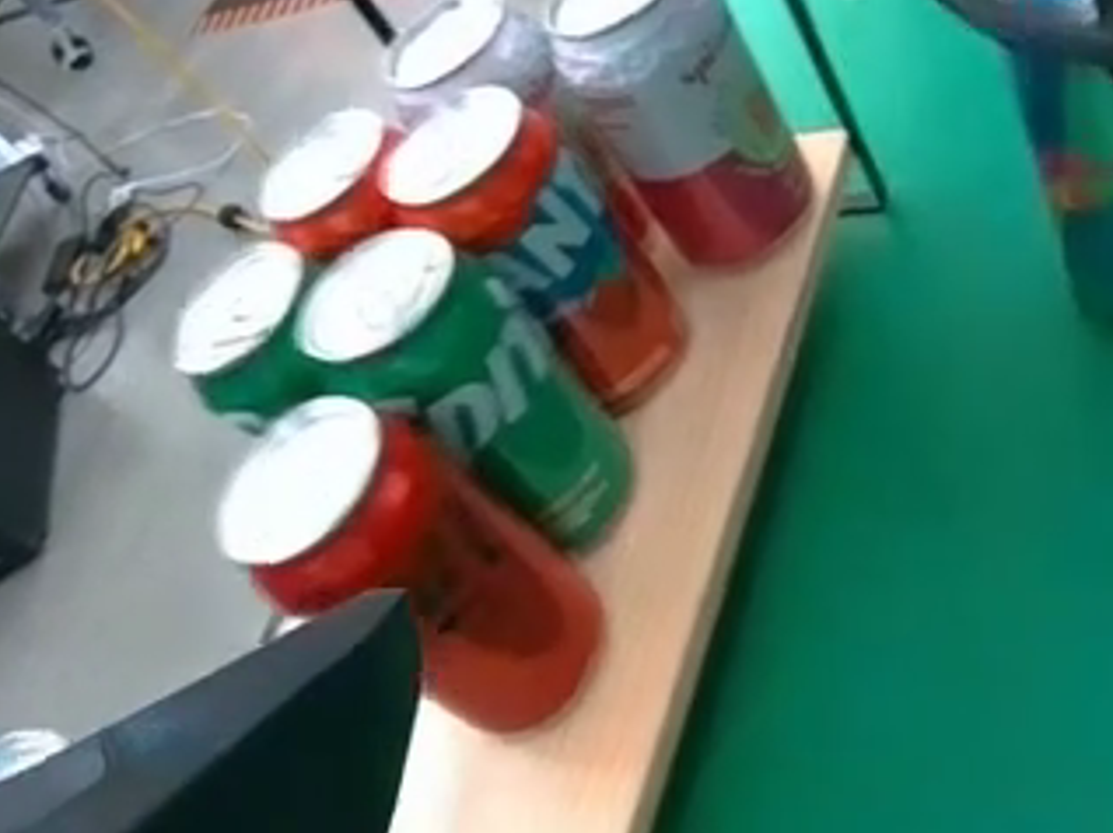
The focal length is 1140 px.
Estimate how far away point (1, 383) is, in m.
2.494
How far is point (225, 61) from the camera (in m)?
3.179
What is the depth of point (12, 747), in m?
0.290
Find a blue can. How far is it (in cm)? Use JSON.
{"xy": [1104, 131], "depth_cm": 35.7}
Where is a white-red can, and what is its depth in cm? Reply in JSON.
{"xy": [663, 82], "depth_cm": 39.5}
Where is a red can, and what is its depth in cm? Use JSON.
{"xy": [351, 516], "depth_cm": 30.3}
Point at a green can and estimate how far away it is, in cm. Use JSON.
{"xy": [421, 341], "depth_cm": 34.0}
